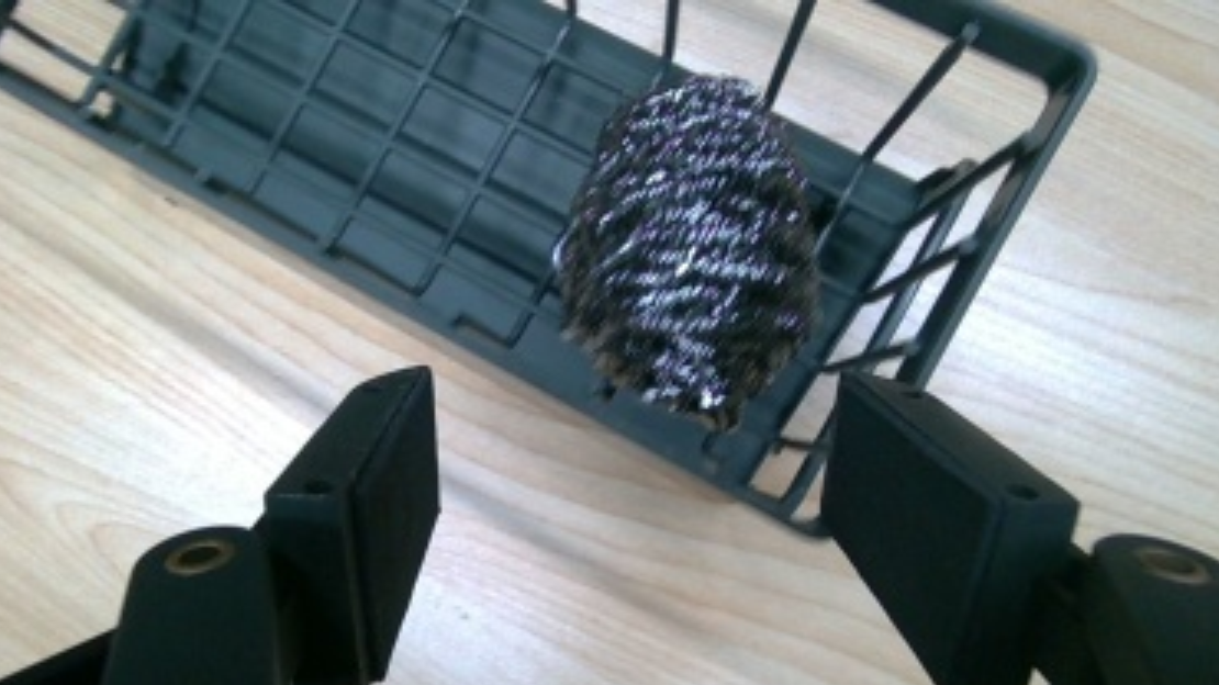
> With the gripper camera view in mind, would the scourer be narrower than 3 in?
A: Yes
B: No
A
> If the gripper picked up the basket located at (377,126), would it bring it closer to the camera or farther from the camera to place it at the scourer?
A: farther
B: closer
B
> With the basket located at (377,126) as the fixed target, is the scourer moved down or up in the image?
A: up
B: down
A
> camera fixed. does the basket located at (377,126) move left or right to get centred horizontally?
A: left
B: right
B
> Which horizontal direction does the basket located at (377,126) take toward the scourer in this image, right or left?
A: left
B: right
B
